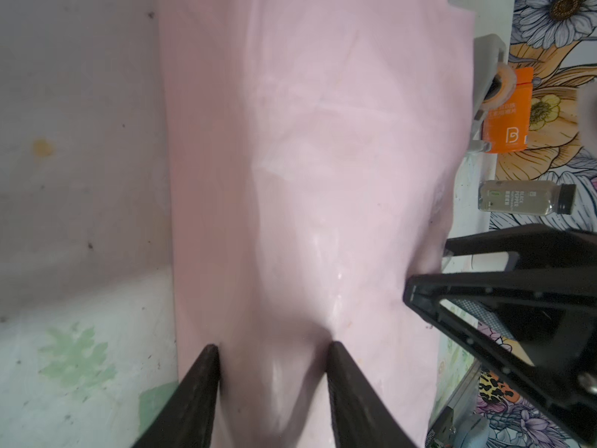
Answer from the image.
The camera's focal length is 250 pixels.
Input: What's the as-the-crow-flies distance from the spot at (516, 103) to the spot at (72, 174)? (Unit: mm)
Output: 524 millimetres
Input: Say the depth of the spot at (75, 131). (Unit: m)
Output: 0.091 metres
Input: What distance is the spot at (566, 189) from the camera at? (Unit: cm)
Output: 40.1 centimetres
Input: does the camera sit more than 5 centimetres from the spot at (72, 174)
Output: Yes
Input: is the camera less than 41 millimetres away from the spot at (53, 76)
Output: No
